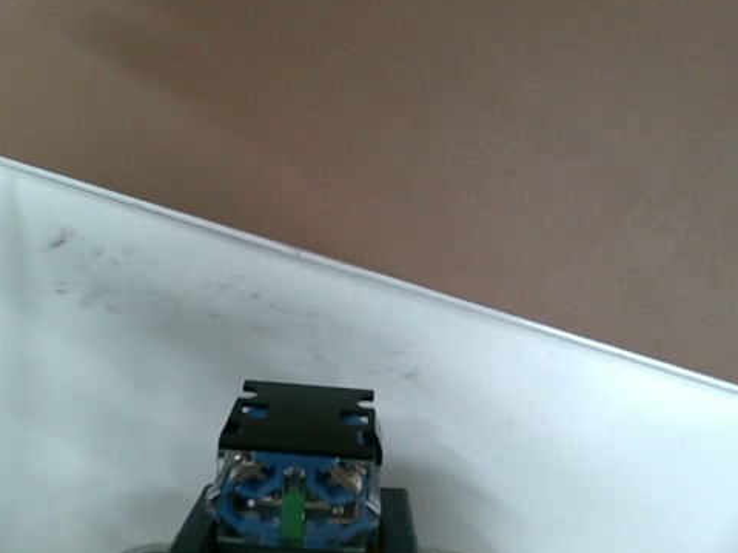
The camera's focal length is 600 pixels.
(1) Does the drawer near (82,333) lie beyond 43 cm of the camera? Answer yes or no.
Solution: no
(2) Does the spot at (90,201) lie beyond 10 cm of the camera? Answer yes or no.
Solution: yes
(3) Does the spot at (130,124) lie beyond 70 cm of the camera? Answer yes or no.
Solution: no
(4) Does the spot at (723,536) lie beyond 46 cm of the camera? Answer yes or no.
Solution: no
